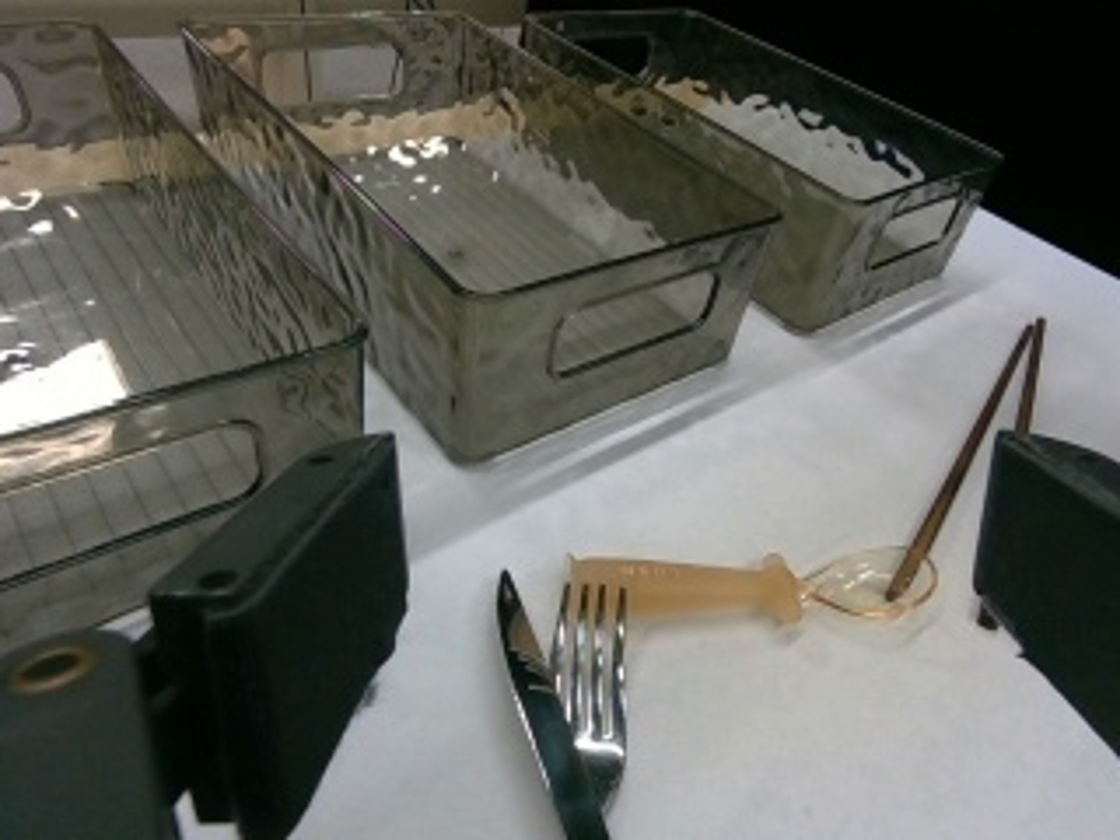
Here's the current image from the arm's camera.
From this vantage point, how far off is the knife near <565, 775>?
19.7 cm

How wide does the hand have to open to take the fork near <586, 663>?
1.9 cm

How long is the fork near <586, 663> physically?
5.6 cm

